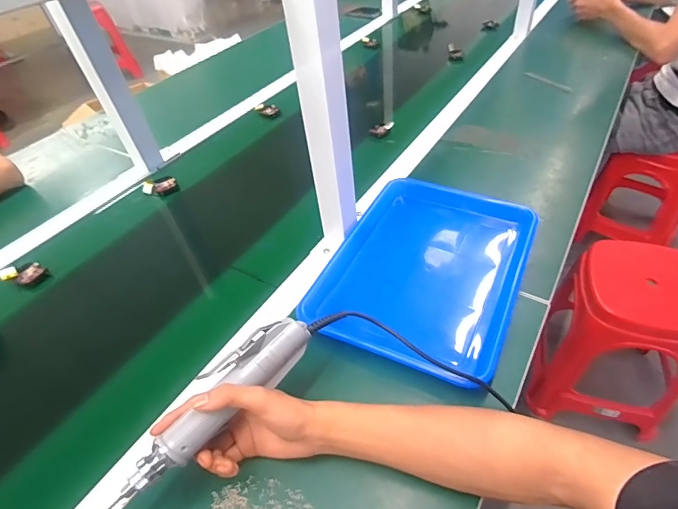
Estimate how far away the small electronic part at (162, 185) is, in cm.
73.5
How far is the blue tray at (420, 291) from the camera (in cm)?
57.3
